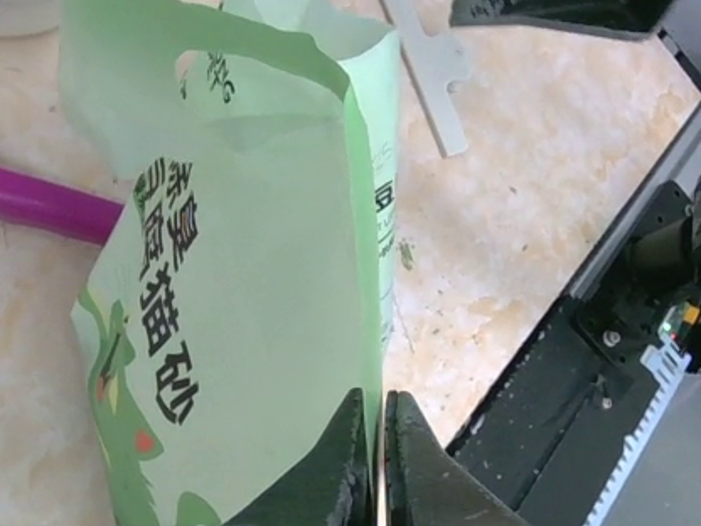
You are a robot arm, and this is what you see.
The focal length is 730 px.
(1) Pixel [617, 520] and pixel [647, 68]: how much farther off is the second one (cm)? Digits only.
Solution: 17.5
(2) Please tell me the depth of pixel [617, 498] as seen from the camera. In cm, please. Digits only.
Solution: 54.2
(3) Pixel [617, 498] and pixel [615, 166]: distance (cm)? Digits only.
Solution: 29.2
